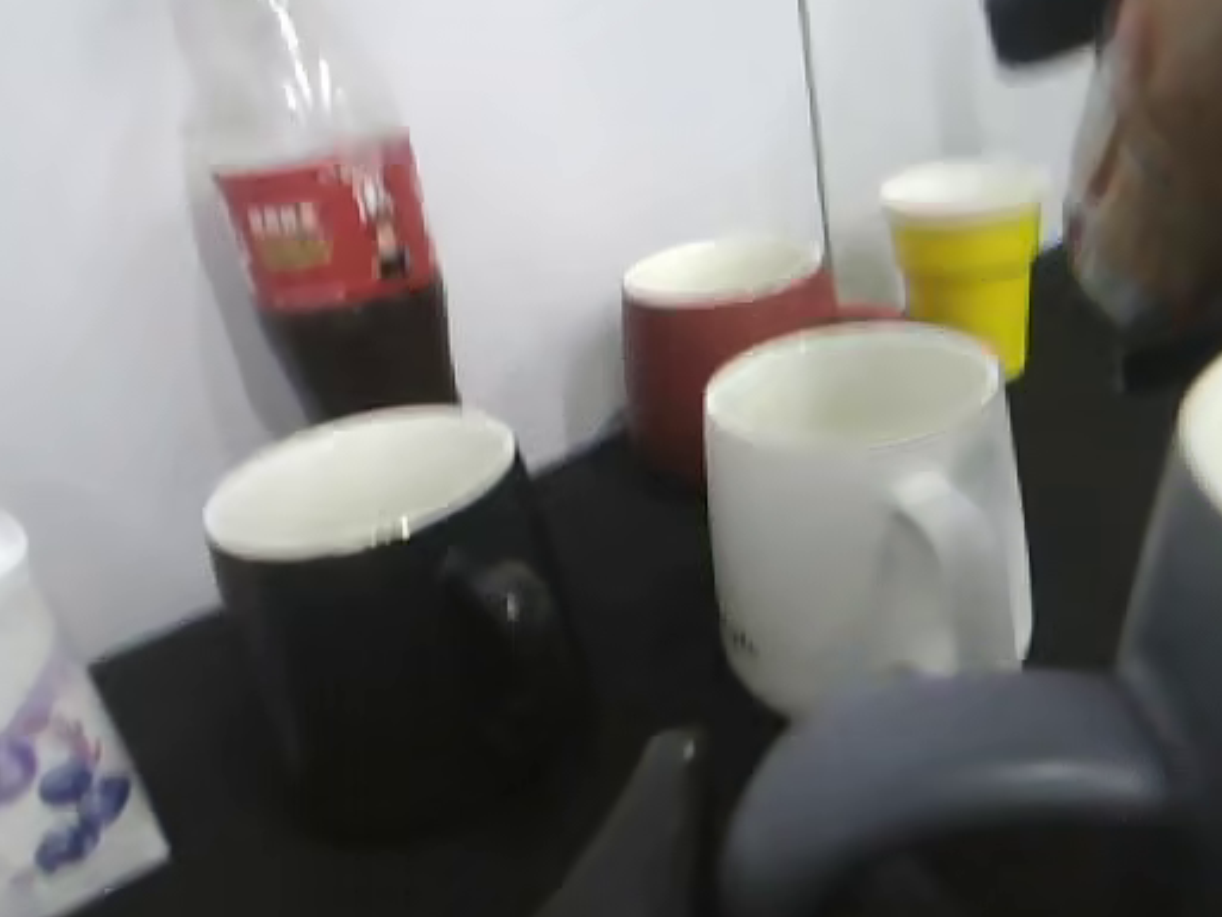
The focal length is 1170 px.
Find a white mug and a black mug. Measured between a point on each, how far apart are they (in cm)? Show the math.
White mug: pixel (870, 522), depth: about 28.6 cm
Black mug: pixel (394, 594), depth: about 27.7 cm
Offset in the image plane: about 11.5 cm
Depth offset = 28.6 - 27.7 = 0.9 cm
Distance = sqrt(offset in the image plane^2 + depth offset^2) = sqrt(11.5^2 + 0.9^2) = 11.5 cm
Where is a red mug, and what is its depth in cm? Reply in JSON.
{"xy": [715, 332], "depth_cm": 42.4}
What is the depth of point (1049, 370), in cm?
51.5
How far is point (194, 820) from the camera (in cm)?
32.1
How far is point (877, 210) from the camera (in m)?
0.610
